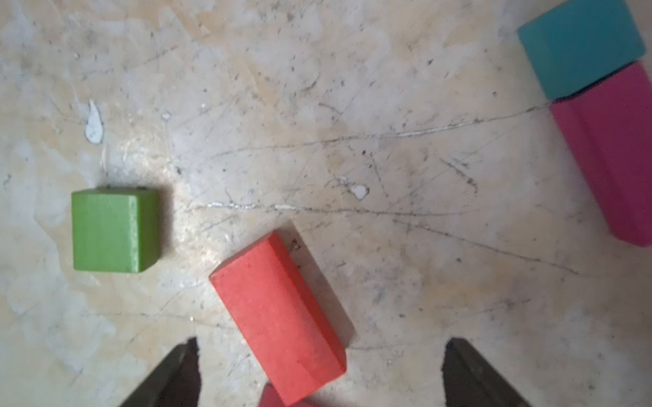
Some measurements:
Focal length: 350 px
Question: Is it more than 0.07 metres from the camera to the spot at [556, 355]? (yes/no)
Answer: yes

Question: what is distance of the spot at [292, 263] to the camera
Answer: approx. 0.153 metres

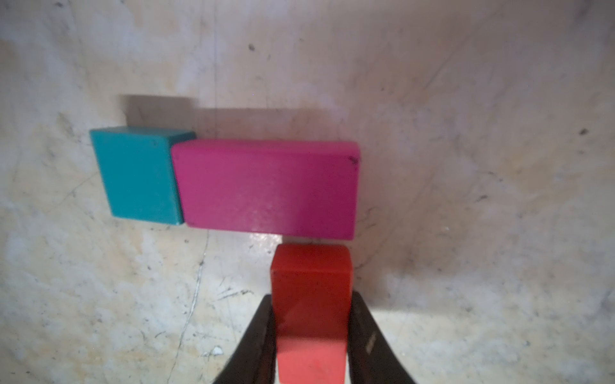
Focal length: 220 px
Question: Is it more than 0.07 metres from the camera to the spot at [117, 327]? (yes/no)
Answer: yes

Question: what is distance of the spot at [535, 114] to the camera
Answer: approx. 0.067 metres

